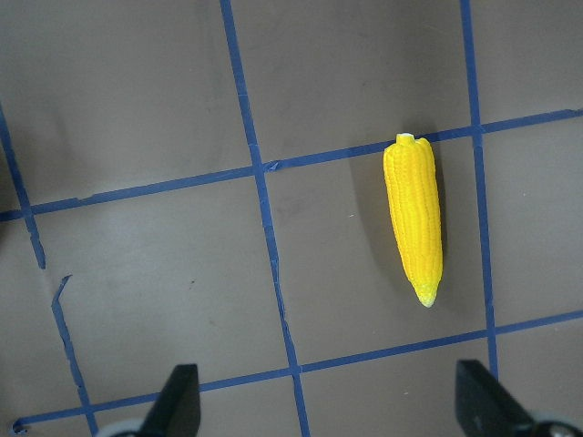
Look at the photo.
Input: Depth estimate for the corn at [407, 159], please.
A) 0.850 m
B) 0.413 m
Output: B
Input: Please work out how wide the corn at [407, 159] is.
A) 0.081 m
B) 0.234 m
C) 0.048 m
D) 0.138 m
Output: C
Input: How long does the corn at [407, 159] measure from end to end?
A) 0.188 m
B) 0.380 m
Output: A
